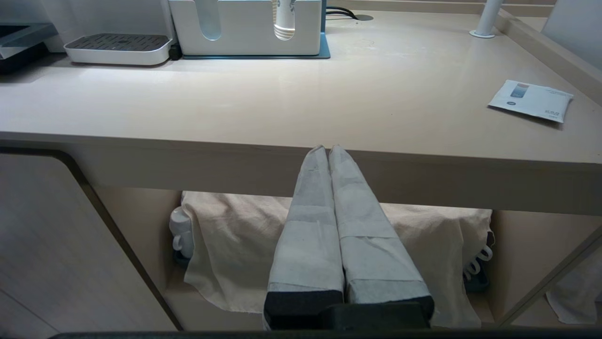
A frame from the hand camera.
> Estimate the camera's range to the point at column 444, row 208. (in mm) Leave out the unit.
672
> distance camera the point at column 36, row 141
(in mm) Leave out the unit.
424
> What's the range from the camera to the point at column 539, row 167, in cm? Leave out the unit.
38.2
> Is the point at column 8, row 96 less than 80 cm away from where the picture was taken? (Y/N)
Y.
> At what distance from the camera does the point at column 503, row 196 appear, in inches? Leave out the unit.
16.7
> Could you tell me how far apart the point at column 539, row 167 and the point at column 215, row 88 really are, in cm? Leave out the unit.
48.2
